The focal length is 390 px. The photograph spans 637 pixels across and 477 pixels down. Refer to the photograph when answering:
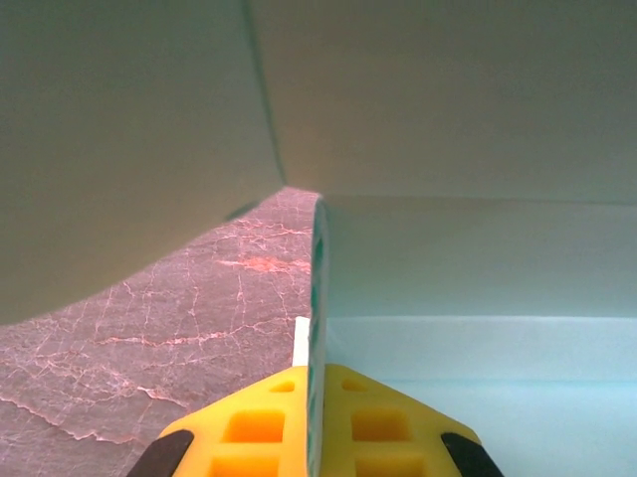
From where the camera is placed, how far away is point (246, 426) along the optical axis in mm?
71

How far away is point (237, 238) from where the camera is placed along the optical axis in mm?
234

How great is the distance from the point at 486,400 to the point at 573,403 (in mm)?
34

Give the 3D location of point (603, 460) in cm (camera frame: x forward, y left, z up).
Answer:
(13.7, -10.2, -7.8)

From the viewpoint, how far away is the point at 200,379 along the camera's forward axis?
0.164 metres

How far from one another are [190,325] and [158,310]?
20 millimetres

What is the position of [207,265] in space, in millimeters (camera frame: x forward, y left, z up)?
(217, 59, -15)

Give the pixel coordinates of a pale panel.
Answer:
[478, 298]

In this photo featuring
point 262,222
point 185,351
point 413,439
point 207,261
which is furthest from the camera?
point 262,222

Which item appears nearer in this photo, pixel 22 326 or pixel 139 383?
pixel 139 383

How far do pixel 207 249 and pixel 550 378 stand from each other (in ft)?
0.589

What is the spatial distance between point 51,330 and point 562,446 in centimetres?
22.3

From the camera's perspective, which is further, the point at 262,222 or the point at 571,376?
the point at 262,222

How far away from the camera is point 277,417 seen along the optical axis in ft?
0.233

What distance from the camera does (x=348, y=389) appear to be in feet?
0.261

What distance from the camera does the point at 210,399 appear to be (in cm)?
15.7

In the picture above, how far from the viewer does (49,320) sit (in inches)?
7.44

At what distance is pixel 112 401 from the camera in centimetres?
15.7
